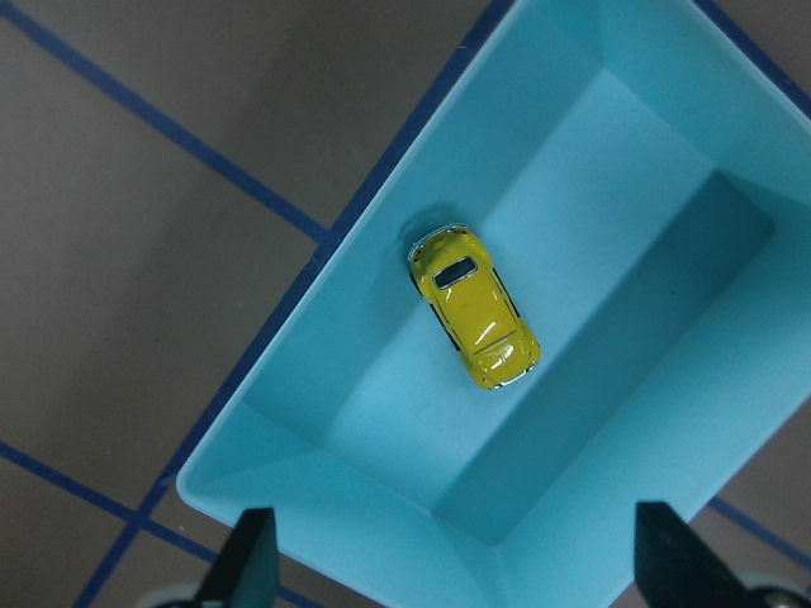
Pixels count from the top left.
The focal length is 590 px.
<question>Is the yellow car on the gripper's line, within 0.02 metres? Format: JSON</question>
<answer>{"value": false}</answer>
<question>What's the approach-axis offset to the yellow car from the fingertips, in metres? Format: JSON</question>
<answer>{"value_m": 0.202}</answer>
